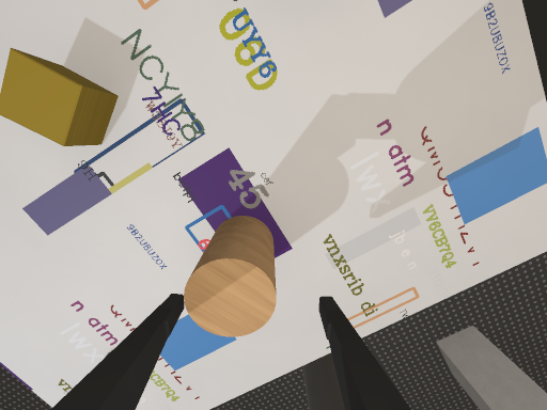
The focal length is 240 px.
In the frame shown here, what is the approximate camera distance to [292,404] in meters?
1.50

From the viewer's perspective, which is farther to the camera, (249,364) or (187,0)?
(249,364)

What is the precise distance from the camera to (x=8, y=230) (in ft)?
0.62

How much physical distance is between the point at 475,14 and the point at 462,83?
0.04 metres

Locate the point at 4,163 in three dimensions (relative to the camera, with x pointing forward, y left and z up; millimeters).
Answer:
(174, 198, 30)

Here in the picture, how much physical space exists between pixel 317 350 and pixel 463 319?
5.285 ft

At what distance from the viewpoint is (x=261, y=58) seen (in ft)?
0.52

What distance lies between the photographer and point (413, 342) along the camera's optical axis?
1383 millimetres

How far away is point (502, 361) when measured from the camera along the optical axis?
1154mm

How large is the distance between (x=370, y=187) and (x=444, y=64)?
95 millimetres

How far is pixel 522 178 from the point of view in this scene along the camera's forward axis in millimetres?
185

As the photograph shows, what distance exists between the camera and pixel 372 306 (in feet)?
0.71

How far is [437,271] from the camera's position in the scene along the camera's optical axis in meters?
0.21

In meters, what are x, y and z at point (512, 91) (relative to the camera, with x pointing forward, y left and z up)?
(0.167, -0.169, 0.081)

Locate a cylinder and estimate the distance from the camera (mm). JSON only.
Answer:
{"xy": [234, 280], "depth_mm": 125}

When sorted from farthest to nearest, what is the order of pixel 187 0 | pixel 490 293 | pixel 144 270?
1. pixel 490 293
2. pixel 144 270
3. pixel 187 0

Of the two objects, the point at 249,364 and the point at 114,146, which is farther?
the point at 249,364

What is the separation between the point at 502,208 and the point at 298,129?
0.586 feet

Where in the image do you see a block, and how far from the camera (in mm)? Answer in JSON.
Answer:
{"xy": [55, 100], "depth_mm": 132}
